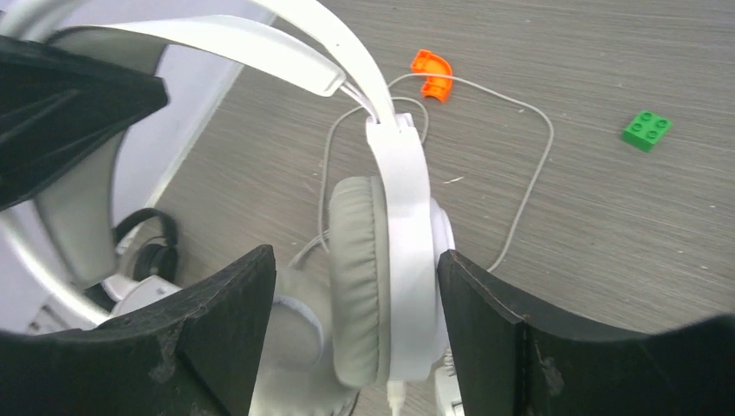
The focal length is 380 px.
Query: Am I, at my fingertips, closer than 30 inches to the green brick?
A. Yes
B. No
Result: A
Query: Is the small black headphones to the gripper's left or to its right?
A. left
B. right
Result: A
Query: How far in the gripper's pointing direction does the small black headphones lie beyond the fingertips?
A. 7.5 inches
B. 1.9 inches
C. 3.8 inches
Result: A
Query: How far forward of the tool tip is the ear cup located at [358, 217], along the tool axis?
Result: 0.5 inches.
